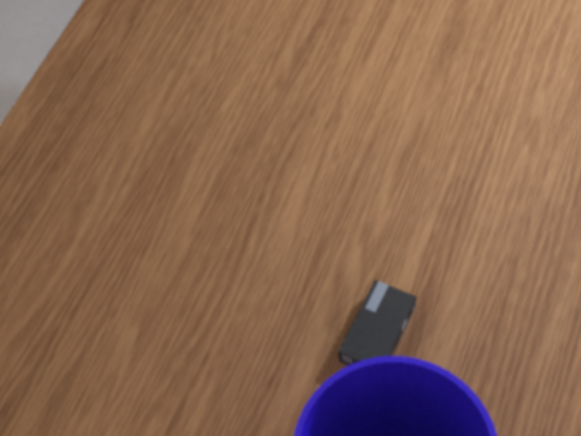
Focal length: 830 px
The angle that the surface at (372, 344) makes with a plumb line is 90°.
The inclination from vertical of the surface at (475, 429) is 3°.
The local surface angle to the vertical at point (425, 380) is 3°.
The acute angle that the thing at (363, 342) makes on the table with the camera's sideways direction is 63°.
